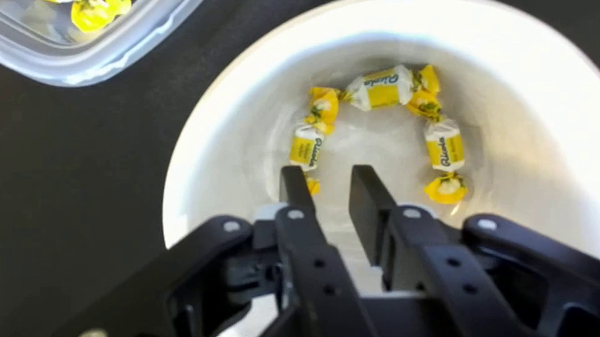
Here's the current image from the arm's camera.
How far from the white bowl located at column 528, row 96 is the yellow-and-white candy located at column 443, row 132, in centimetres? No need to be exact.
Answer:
It comes to 4 centimetres.
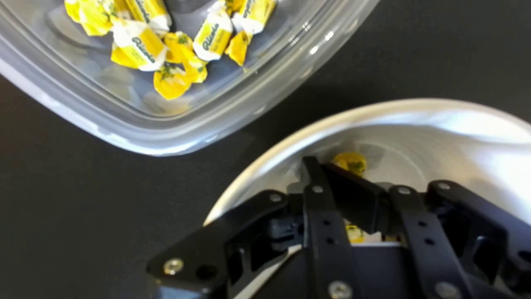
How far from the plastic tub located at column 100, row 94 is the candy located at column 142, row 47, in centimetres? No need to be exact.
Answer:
It comes to 3 centimetres.
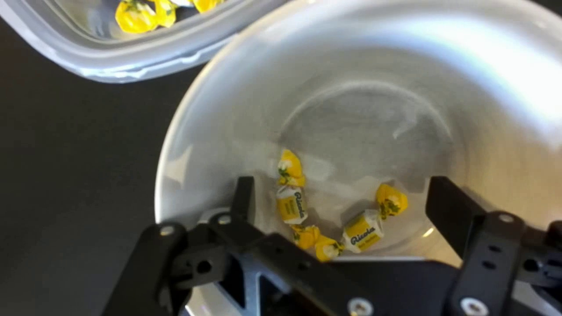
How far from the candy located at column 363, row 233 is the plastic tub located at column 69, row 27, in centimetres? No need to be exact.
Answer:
It comes to 18 centimetres.
